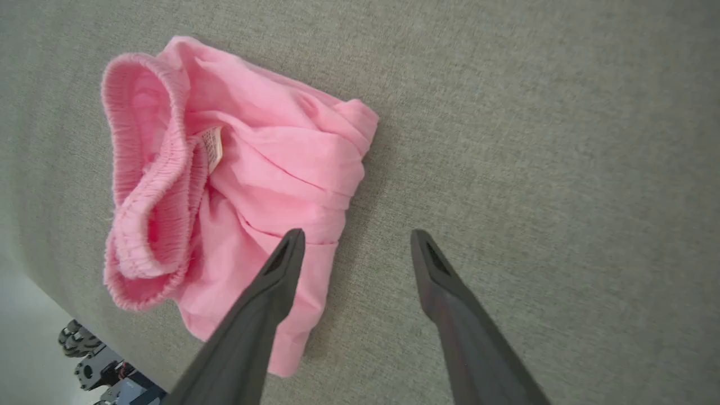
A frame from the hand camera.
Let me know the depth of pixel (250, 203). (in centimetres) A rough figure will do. About 15 cm.
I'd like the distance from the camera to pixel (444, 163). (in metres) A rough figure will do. About 0.16 m.
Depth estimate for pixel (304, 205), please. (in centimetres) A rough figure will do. About 14 cm.
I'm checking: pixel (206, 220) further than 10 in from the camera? No.
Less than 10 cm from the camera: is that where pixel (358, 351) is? No.
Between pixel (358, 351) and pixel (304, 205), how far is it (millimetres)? About 99 mm.
